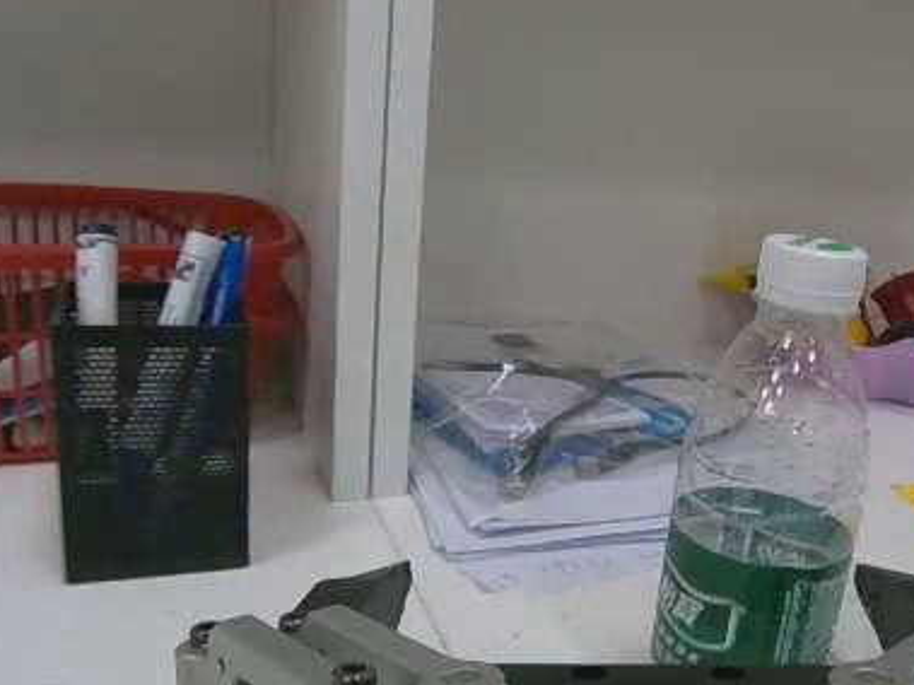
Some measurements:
- The black pen holder is how far from the camera? Answer in centimetres.
- approximately 36.9cm
- What's the depth to the bottle? Answer in centimetres.
- approximately 28.5cm
- Roughly how long would you say the black pen holder is? Answer in centimetres.
- approximately 12.8cm
- How far off is the bottle at (775,457) from the black pen holder at (153,408)? Answer in centimetres.
- approximately 24.2cm
